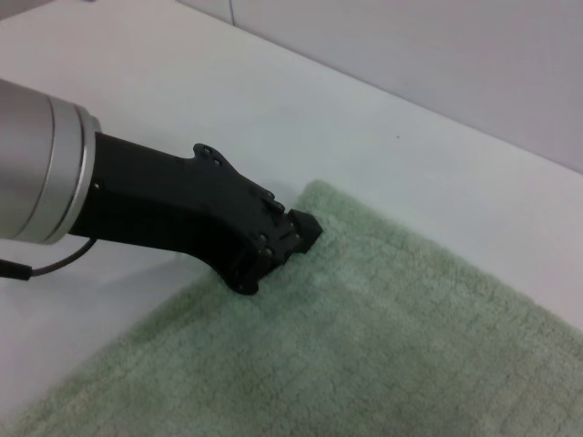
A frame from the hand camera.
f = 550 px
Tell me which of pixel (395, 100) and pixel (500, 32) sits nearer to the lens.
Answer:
Pixel (500, 32)
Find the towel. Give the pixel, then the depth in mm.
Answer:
(393, 346), 272 mm
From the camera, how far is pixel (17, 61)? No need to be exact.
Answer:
Approx. 520 mm
